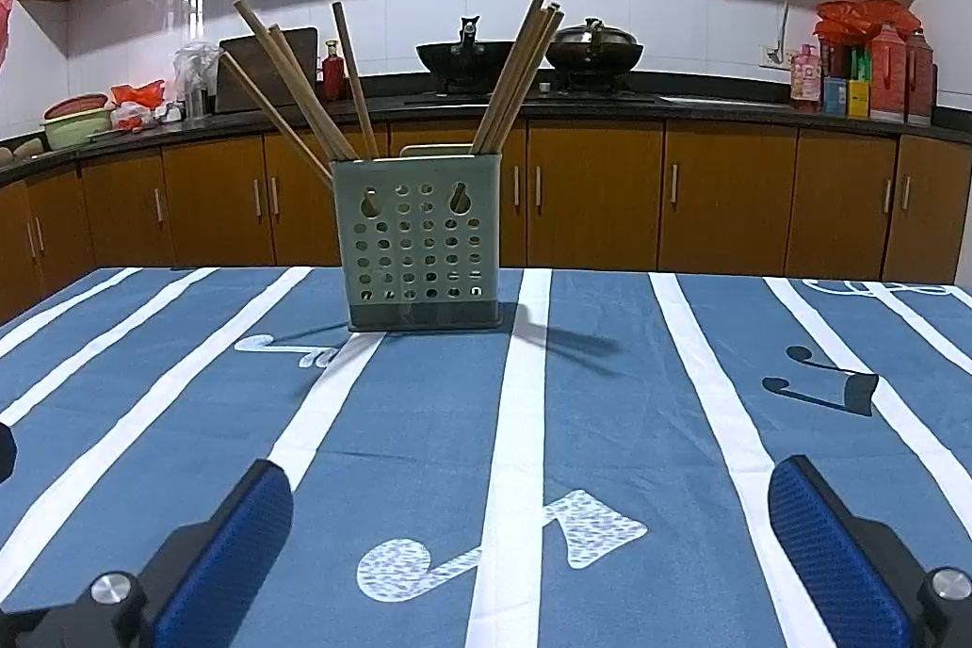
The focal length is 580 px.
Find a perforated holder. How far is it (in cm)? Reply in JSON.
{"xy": [416, 219], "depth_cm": 43.5}
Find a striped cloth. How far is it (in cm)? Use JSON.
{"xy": [531, 623], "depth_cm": 20.7}
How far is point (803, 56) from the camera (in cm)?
186.0
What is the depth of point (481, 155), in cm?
41.8
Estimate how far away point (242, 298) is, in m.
0.533
